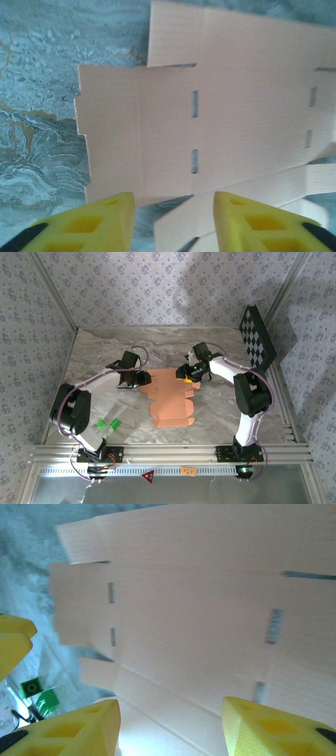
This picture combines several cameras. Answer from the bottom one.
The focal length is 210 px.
Depth to the spot at pixel (194,633), please. (Unit: m) Reply in plain English. Answer: 0.147m from the camera.
If I'm looking through this camera, how far away is the paper box at (199,609) (m)? Reply in plain English. Answer: 0.141m, roughly.
How far back from the lens is the spot at pixel (103,693) (m)? Reply in plain English. Answer: That's 0.254m.
How far into the scene is the spot at pixel (295,627), counting from the camera (m)? Reply in plain English. Answer: About 0.106m from the camera.
How far away does the spot at pixel (173,607) sit from the point where this was shot (m)? Reply in plain English. Answer: About 0.155m.
Guess how far the spot at pixel (98,707) is from the lens. (Unit: m) Reply in plain English. Answer: Looks like 0.082m.
distance from camera to the spot at pixel (126,603) (m)? Reply in plain English. Answer: Approximately 0.188m.
